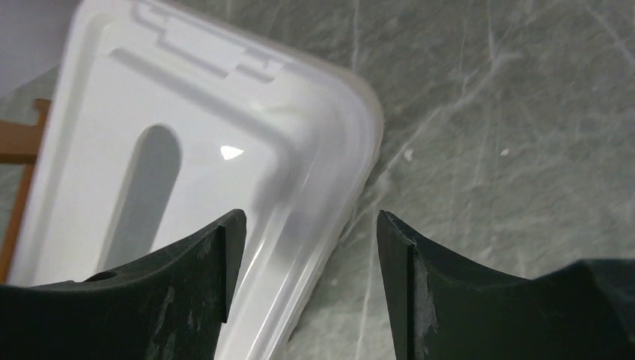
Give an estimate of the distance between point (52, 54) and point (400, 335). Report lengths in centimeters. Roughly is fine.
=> Estimated: 58 cm.
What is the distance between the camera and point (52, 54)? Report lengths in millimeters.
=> Point (52, 54) sits about 453 mm away.
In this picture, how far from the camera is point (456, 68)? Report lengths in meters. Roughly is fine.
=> 0.28 m, roughly.
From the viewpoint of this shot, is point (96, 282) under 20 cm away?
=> Yes.
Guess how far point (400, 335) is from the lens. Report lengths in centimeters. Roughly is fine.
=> Maybe 11 cm.
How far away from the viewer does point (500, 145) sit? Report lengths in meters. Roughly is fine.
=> I'd estimate 0.26 m.
